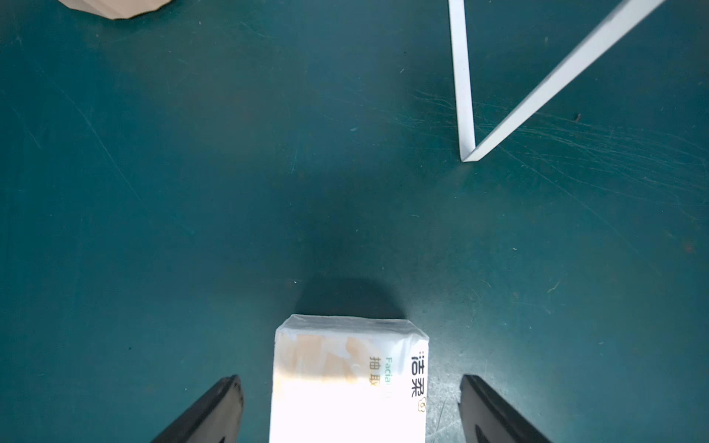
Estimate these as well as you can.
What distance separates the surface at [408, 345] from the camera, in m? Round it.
about 0.14 metres

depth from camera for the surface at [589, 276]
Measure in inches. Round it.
about 7 inches

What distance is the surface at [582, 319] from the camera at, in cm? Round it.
about 18 centimetres

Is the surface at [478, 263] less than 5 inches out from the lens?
no

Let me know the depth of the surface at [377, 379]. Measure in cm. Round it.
about 13 centimetres

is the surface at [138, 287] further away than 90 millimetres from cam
yes

